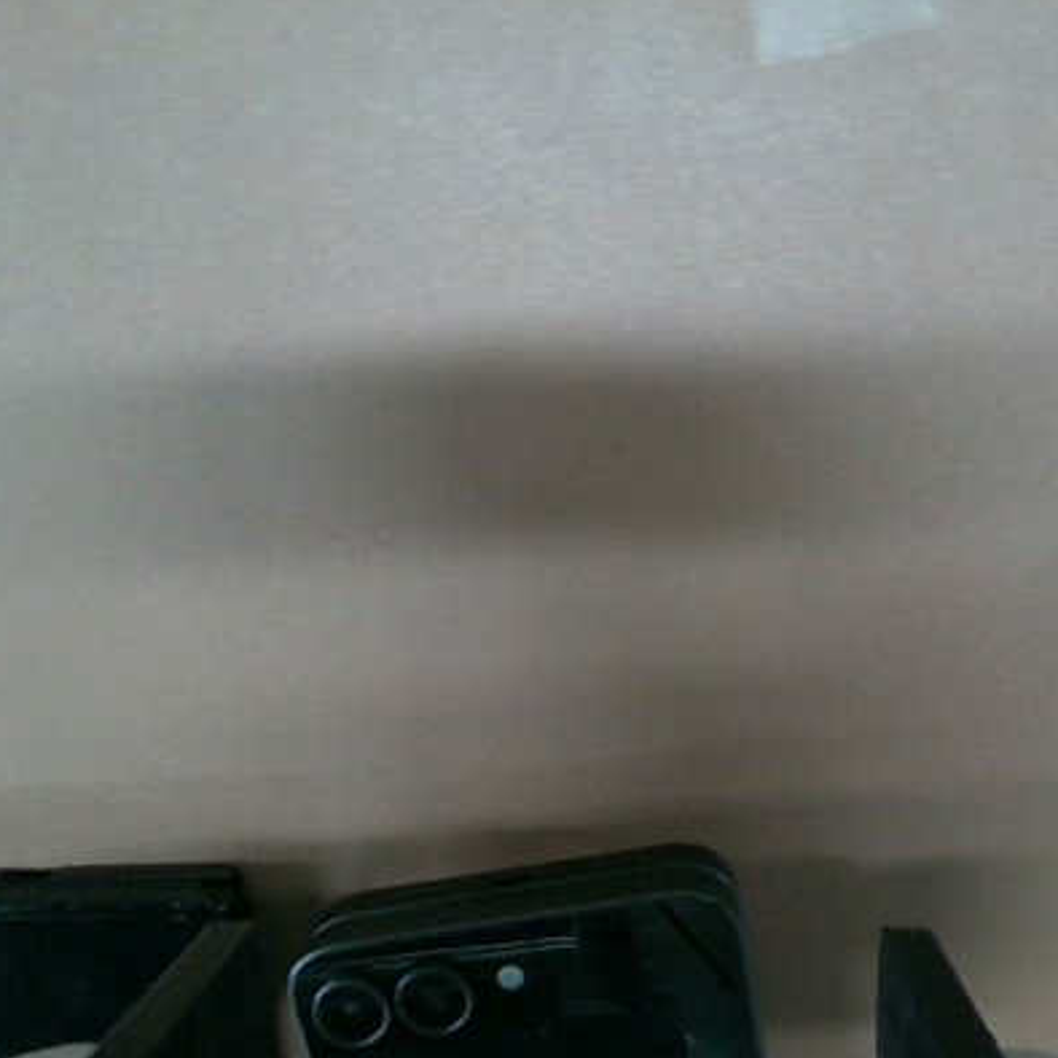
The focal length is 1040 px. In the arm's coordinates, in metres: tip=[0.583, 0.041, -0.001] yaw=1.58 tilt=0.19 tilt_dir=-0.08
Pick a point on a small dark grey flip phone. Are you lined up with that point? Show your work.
Small dark grey flip phone: pixel (538, 1043)
Going straight down, the gripper lands at: (574, 950)
Gap right in the image: about -0.005 m
Gap up in the image: about -0.011 m
Image right, in the arm's axes = (cos(yaw), sin(yaw)) = (cos(1.58), sin(1.58)) = (-0.009, 1.000)
Image up, in the arm's axes = (-sin(yaw), cos(yaw)) = (-1.000, -0.009)
Move = gap right * image right + gap up * image up = -0.005 * (-0.009, 1.000) + (-0.011) * (-1.000, -0.009) = (0.011, -0.005) m
Goal = tip + move = (0.583, 0.041) + (0.011, -0.005) = (0.594, 0.036) m
Distance to move = sqrt(0.011^2 + (-0.005)^2) = 0.012 m
Lined up (within 0.02 m)? 0.012 < 0.02, so yes
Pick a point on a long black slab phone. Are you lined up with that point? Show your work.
Long black slab phone: pixel (28, 1002)
Going straight down, the gripper lands at: (574, 950)
Gap right in the image: about -0.089 m
Gap up in the image: about -0.009 m
Image right, in the arm's axes = (cos(yaw), sin(yaw)) = (cos(1.58), sin(1.58)) = (-0.009, 1.000)
Image up, in the arm's axes = (-sin(yaw), cos(yaw)) = (-1.000, -0.009)
Move = gap right * image right + gap up * image up = -0.089 * (-0.009, 1.000) + (-0.009) * (-1.000, -0.009) = (0.010, -0.089) m
Goal = tip + move = (0.583, 0.041) + (0.010, -0.089) = (0.593, -0.048) m
Distance to move = sqrt(0.010^2 + (-0.089)^2) = 0.090 m
Lined up (within 0.02 m)? 0.090 >= 0.02, so no
